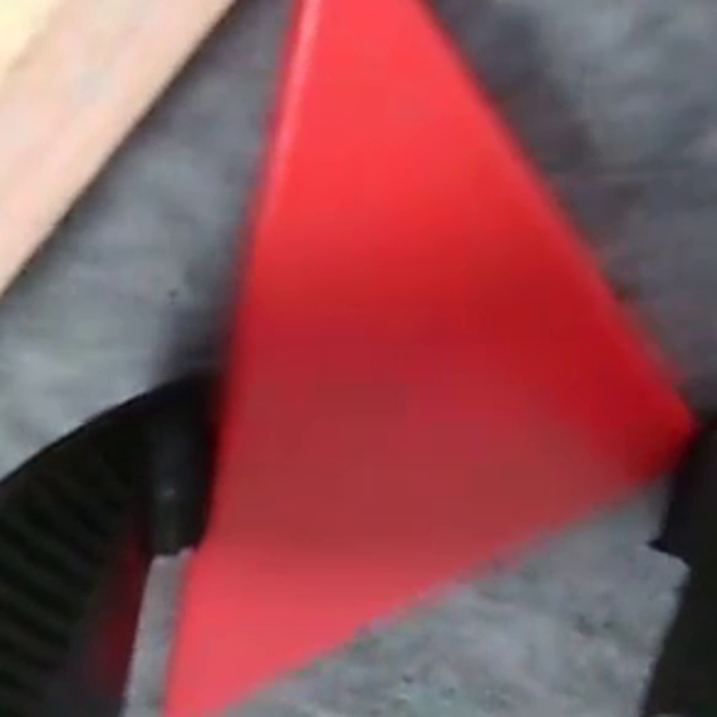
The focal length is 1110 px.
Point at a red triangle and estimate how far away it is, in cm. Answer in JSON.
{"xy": [399, 349], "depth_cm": 10.9}
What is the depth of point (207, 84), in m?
0.105
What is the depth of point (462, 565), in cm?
12.3
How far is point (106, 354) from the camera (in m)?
0.120
